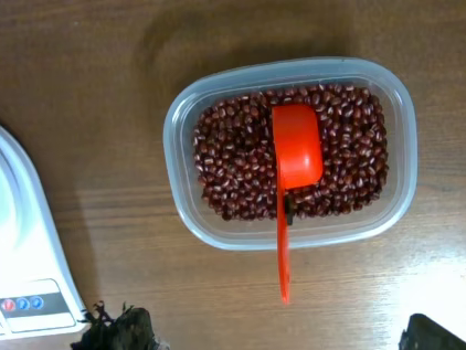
What is the remaining forward travel for the fingers to reach the bowl located at 230,235? A rough figure will do.
Around 15 cm

Check the distance from my fingertips to the scoop. A rough figure will do.
Around 16 cm

which way to nudge the arm for the bowl located at 230,235, left or right
Left

